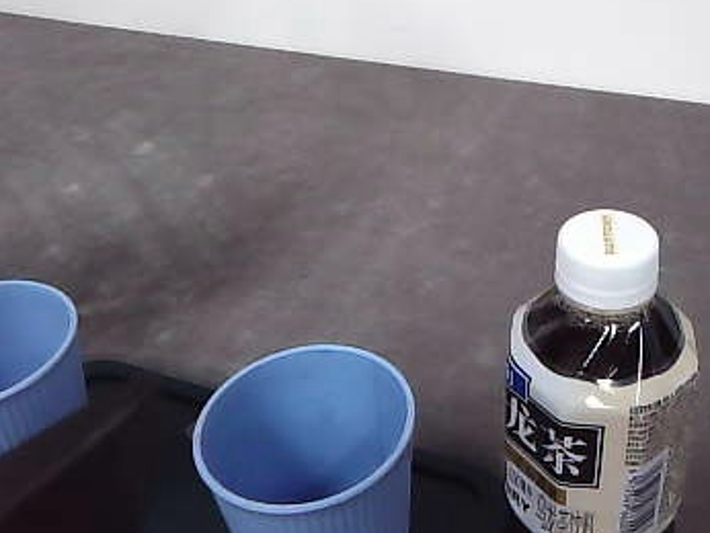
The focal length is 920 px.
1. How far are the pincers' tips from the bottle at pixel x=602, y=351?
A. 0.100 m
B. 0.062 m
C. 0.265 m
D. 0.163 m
D. 0.163 m
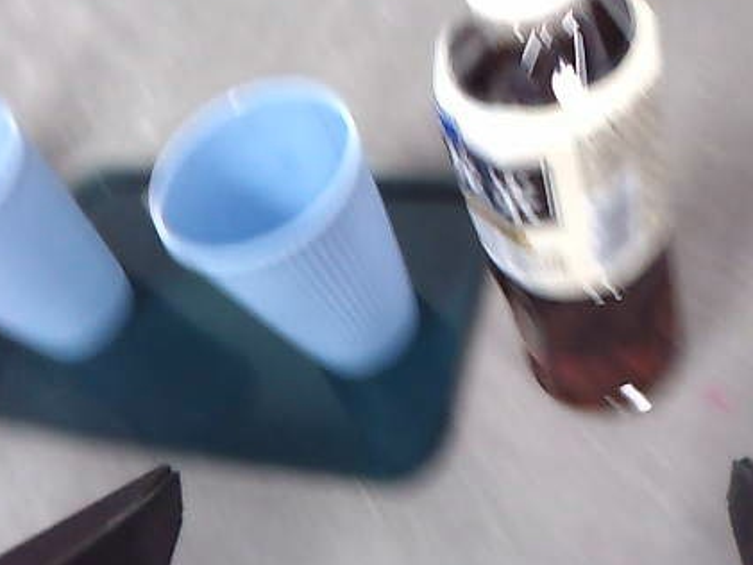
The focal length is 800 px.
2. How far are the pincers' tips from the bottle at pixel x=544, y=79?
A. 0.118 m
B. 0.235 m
A. 0.118 m
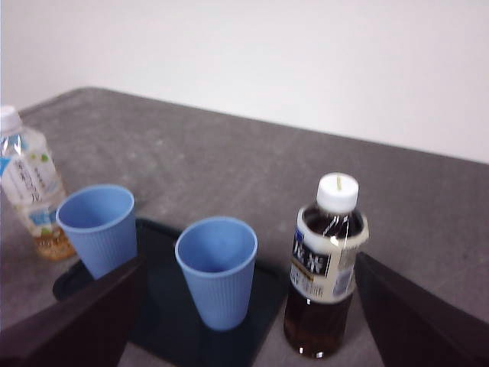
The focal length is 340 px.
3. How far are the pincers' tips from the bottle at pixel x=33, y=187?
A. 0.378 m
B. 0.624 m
A. 0.378 m
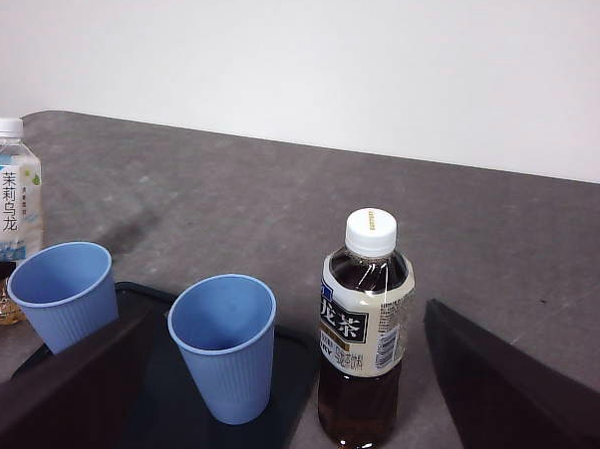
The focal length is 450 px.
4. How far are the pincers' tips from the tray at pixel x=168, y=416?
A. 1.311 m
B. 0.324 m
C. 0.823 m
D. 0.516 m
B. 0.324 m
